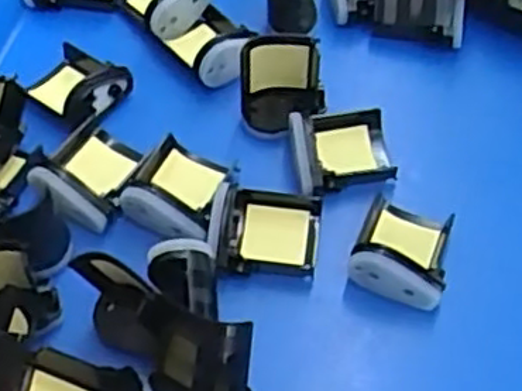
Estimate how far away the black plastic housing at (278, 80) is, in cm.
35.0
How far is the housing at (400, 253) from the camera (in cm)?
32.3
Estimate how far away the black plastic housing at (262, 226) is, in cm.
32.5
